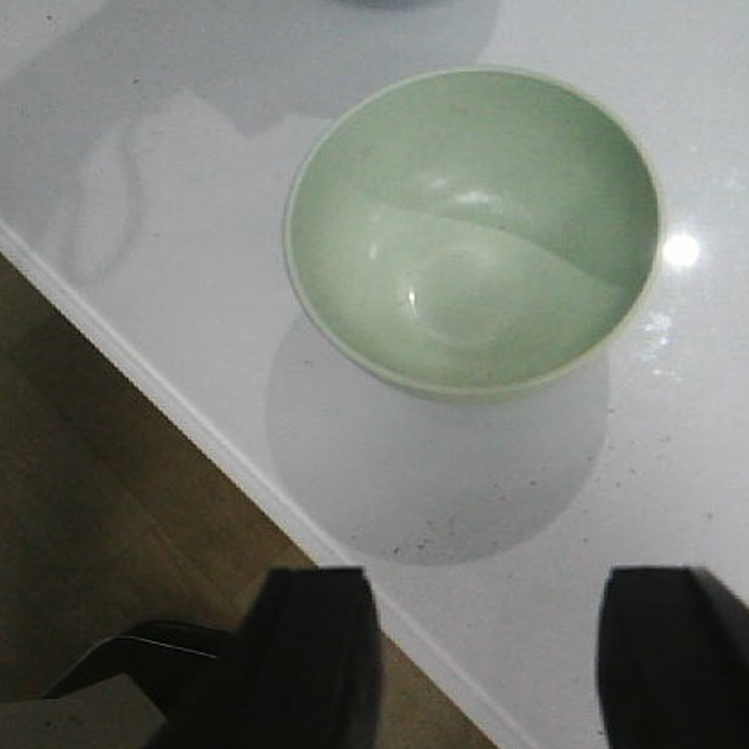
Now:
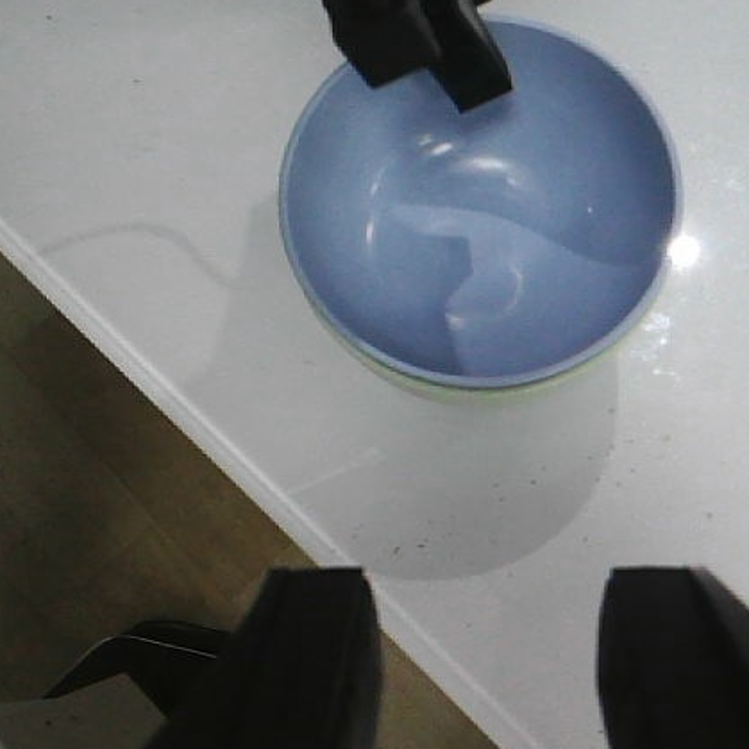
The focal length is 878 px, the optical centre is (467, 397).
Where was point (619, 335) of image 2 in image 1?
[617, 336]
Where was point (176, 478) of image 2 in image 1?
[176, 478]
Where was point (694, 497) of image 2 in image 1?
[692, 498]
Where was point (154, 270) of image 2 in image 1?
[154, 272]
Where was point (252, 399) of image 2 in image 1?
[252, 400]
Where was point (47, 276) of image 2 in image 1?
[47, 277]
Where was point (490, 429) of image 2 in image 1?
[489, 431]
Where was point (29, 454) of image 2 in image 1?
[29, 455]
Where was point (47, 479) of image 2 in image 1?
[47, 480]
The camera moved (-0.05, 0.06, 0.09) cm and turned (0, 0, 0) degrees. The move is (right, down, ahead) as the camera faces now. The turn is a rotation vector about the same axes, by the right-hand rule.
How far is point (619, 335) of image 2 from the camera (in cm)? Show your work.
Match in image 1: (617, 336)
Lens distortion: small
Without the rotation = (617, 336) rotated by (0, 0, 0) degrees = (617, 336)
Shift in x = 617 - 619 = -2 px, too small to triangulate
Estimated depth ≈ 28.1 cm
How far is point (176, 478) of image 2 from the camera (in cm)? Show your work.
Match in image 1: (176, 478)
Lens distortion: small
Without the rotation = (176, 478) rotated by (0, 0, 0) degrees = (176, 478)
Shift in x = 176 - 176 = 0 px, too small to triangulate
Estimated depth ≈ 123.7 cm
